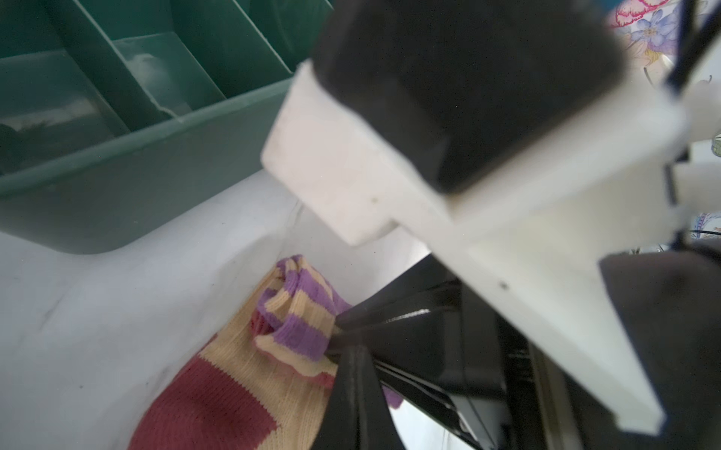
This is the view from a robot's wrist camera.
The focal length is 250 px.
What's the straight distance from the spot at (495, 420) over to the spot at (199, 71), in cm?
23.2 centimeters
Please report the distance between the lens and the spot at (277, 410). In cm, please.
12.6 centimeters
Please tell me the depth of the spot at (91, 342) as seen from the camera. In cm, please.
11.0 centimeters
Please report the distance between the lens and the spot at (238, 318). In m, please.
0.133 meters
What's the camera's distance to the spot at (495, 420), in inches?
2.8 inches
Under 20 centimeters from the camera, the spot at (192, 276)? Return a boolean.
true
